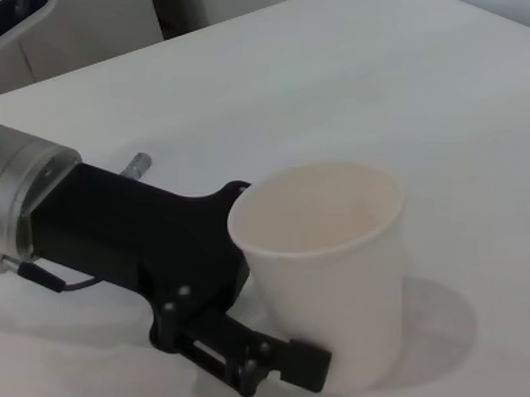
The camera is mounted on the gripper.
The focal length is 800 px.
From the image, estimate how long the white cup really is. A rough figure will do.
About 10 centimetres
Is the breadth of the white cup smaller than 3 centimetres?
Nope
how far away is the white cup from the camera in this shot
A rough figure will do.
About 36 centimetres
